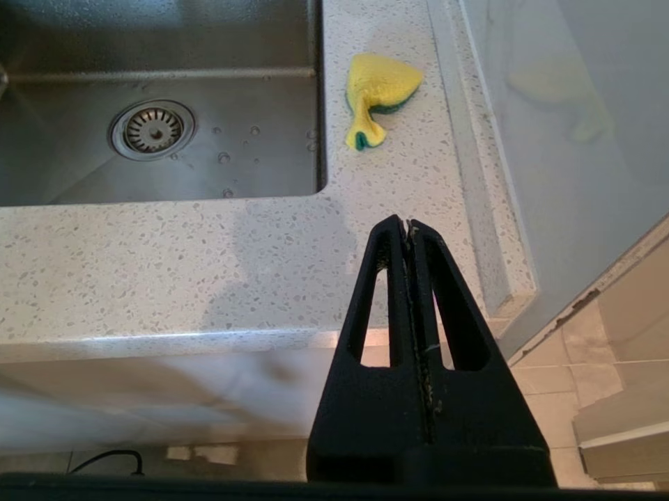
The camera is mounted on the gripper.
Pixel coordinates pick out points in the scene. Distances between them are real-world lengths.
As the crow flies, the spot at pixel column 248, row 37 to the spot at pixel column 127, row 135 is 0.223 m.
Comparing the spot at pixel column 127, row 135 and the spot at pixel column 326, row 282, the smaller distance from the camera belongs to the spot at pixel column 326, row 282.
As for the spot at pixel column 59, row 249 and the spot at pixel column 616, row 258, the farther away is the spot at pixel column 59, row 249.
